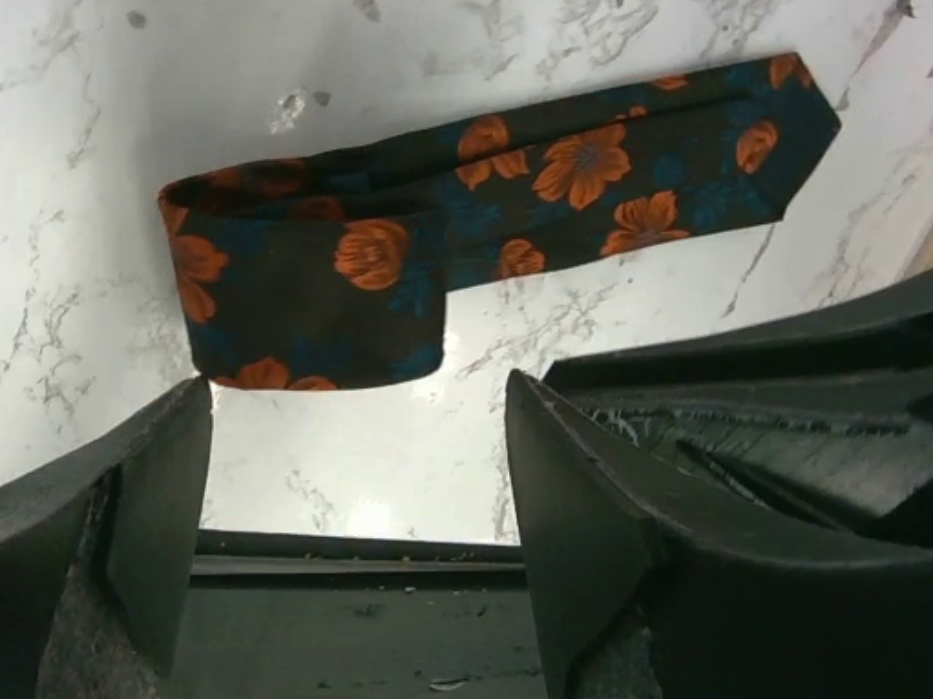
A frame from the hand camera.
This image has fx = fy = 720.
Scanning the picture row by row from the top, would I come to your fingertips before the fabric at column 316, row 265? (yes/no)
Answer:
No.
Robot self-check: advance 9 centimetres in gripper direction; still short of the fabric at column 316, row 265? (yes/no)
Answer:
No.
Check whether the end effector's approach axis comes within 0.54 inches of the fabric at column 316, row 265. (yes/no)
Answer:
No.
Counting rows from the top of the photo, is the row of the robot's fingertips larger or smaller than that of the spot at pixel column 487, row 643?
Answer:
Smaller.
